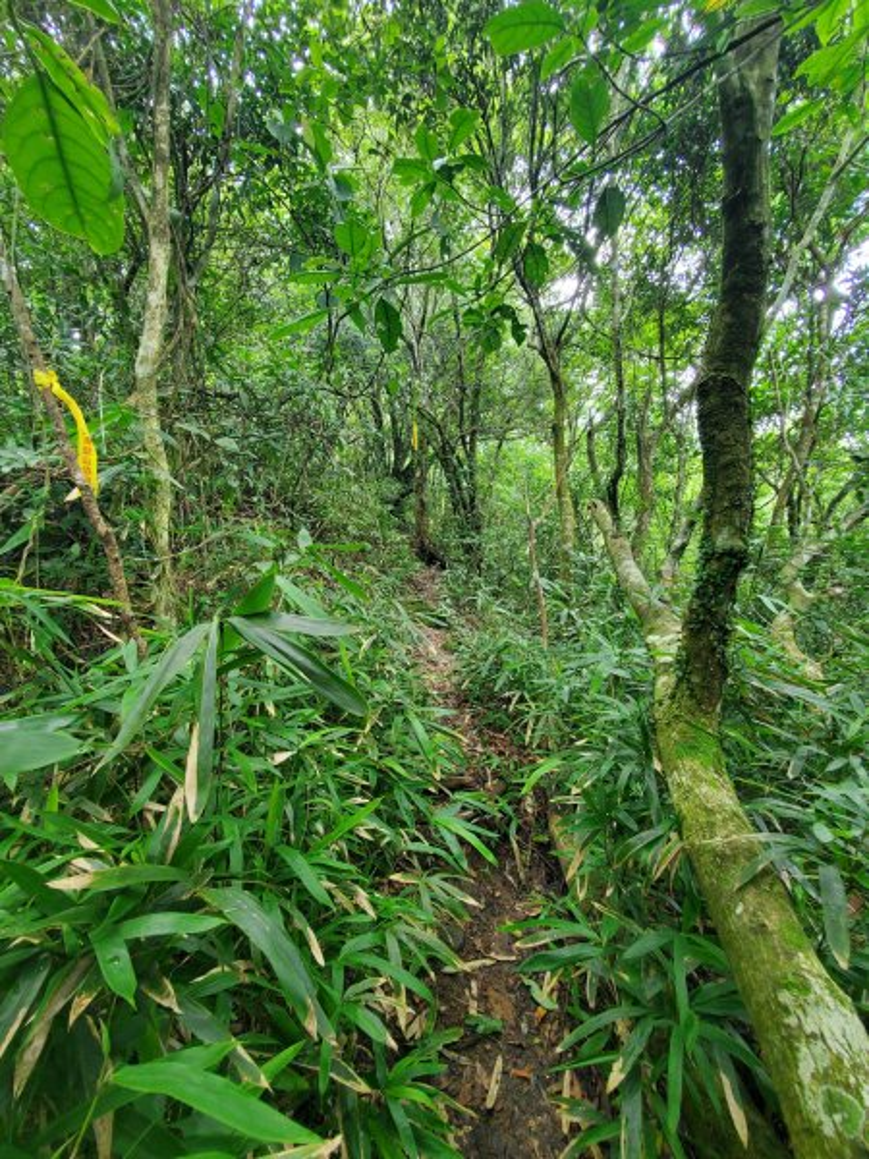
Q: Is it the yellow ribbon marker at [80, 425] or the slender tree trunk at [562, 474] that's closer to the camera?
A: The yellow ribbon marker.
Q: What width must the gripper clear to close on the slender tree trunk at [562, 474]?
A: 7.6 centimetres.
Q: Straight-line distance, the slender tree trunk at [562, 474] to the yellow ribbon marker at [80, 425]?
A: 270.8 centimetres.
